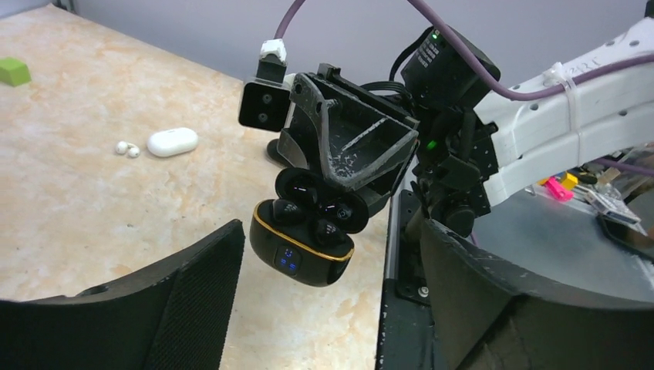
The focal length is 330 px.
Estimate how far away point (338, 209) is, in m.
0.17
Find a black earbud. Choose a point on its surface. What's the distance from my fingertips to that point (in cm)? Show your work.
Where the fingertips would meet: at (332, 228), depth: about 14.9 cm
Black earbud: at (287, 212), depth: about 16.3 cm
Forward = object depth - fingertip depth = 16.3 - 14.9 = 1.4 cm
Right of the fingertips: about -2.2 cm
Down from the fingertips: about -0.6 cm
Total distance = sqrt(forward^2 + right^2 + down^2) = sqrt(1.4^2 + (-2.2)^2 + (-0.6)^2) = 2.7 cm
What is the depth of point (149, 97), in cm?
52.9
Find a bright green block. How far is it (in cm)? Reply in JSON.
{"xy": [17, 77], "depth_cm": 45.4}
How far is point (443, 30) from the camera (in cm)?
25.8
